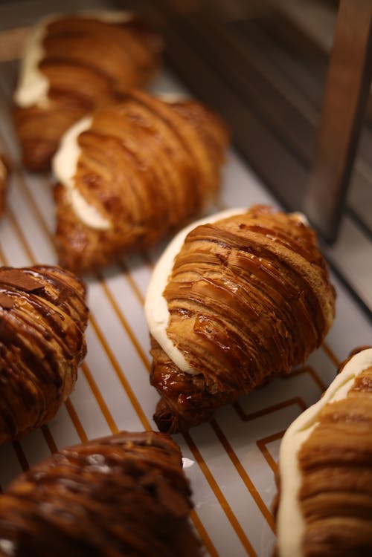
In this picture, how far from the camera is the white cream filling at [161, 281]? In cm, please.
About 57.4 centimeters.

In this picture, how far from the camera is the baked pastry at [232, 310]? In cm, please.
About 53.6 centimeters.

In this picture, how far from the camera is the point at [236, 302]? In cm, please.
About 53.6 centimeters.

In this picture, how far from the camera is the point at [276, 226]? In cm, please.
About 57.2 centimeters.

In this picture, how far from the camera is the point at [364, 271]? In cm, please.
About 62.1 centimeters.

In this picture, how far from the camera is the point at [369, 38]? In cm, please.
About 56.0 centimeters.

Determine the distance from the baked pastry at [232, 310] to the white cream filling at [161, 281]. In cm, please.
approx 5.5 centimeters

